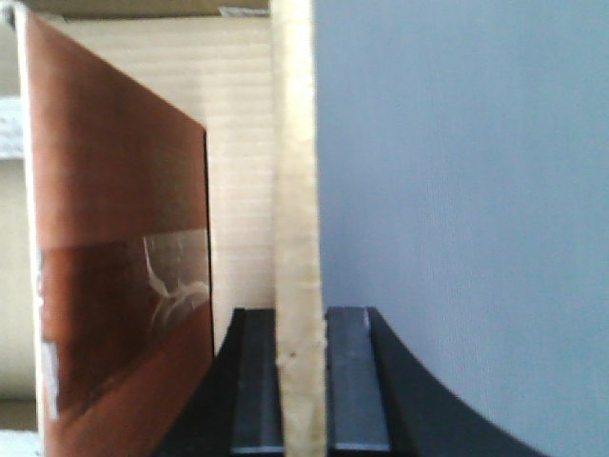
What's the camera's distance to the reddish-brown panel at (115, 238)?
Approx. 13.7 cm.
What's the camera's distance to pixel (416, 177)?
Approx. 42.1 cm.
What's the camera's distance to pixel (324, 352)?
Approx. 8.3 cm.
